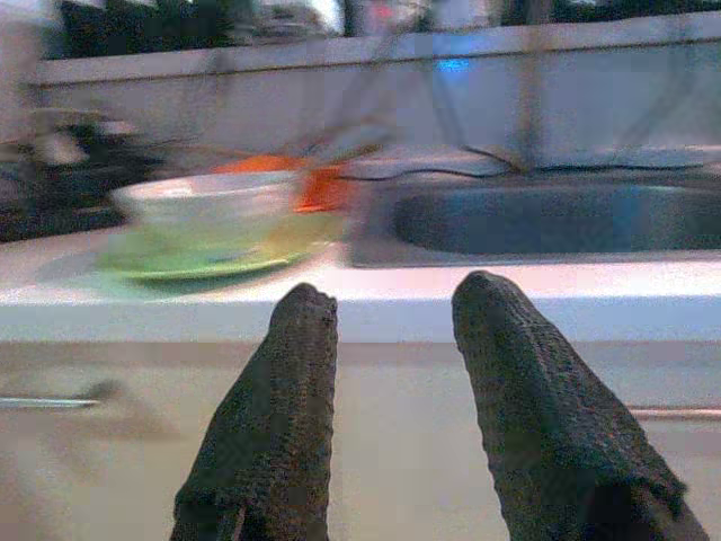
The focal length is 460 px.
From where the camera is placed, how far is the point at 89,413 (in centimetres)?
39.9

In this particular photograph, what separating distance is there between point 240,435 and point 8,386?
1.454ft

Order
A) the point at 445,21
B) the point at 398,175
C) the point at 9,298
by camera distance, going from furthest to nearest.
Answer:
the point at 398,175, the point at 445,21, the point at 9,298

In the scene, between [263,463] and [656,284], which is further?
[656,284]

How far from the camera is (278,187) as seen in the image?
0.385 meters

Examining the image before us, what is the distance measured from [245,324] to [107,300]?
0.366 feet

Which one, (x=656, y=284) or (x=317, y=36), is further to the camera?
(x=317, y=36)

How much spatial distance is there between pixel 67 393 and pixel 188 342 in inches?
5.48

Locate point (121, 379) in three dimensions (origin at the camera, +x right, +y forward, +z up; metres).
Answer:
(-0.202, 0.375, -0.085)

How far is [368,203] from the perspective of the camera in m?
0.636

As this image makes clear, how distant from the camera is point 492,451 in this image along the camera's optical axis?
7.7 centimetres

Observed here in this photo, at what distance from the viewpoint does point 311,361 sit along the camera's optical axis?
0.250 ft

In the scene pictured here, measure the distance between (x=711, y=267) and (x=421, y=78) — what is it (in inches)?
21.48

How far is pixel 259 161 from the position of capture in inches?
27.03

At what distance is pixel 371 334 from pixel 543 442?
0.267 metres

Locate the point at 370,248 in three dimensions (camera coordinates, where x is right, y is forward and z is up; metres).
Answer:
(0.006, 0.431, 0.026)

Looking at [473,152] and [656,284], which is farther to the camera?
[473,152]

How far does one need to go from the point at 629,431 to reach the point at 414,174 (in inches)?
30.26

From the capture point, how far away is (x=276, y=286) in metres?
0.350

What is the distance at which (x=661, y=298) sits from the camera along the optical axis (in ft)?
0.979

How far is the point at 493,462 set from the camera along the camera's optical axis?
0.250 ft

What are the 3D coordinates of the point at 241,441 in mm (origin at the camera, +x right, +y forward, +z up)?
(-17, 61, -22)

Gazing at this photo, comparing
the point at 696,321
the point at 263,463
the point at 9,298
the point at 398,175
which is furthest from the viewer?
the point at 398,175
